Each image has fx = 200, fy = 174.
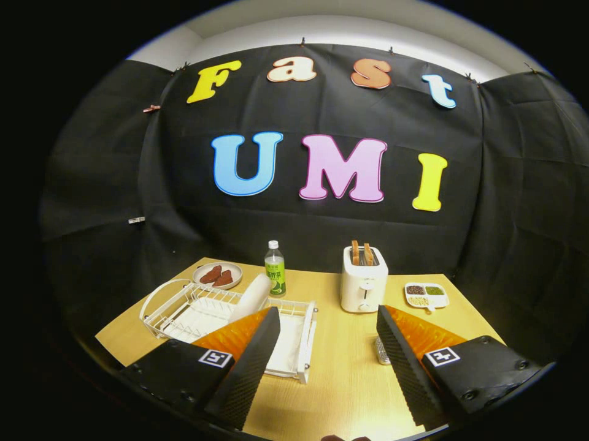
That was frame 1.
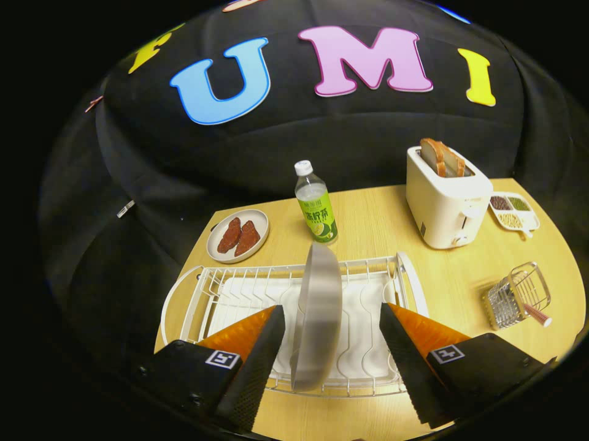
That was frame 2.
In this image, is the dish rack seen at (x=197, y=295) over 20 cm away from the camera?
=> yes
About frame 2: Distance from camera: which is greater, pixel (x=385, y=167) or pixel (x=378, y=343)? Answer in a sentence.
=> That would be pixel (x=385, y=167).
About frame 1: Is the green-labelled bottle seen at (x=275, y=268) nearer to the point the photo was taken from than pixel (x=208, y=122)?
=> yes
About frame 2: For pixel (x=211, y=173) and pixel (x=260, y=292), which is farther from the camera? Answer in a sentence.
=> I think pixel (x=211, y=173).
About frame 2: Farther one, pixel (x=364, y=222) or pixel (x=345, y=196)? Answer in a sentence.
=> I think pixel (x=345, y=196).
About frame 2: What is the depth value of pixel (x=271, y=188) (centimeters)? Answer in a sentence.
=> The camera is 63.3 cm from pixel (x=271, y=188).
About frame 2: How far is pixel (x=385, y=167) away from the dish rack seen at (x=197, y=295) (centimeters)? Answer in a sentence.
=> The distance is about 62.0 cm.
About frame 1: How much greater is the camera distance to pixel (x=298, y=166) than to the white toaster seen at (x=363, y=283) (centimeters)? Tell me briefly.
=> Roughly 28.0 cm.
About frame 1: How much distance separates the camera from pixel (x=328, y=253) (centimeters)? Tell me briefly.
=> Around 81.1 cm.
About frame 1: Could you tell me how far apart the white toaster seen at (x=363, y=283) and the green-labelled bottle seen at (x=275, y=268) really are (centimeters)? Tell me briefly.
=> About 25.6 cm.
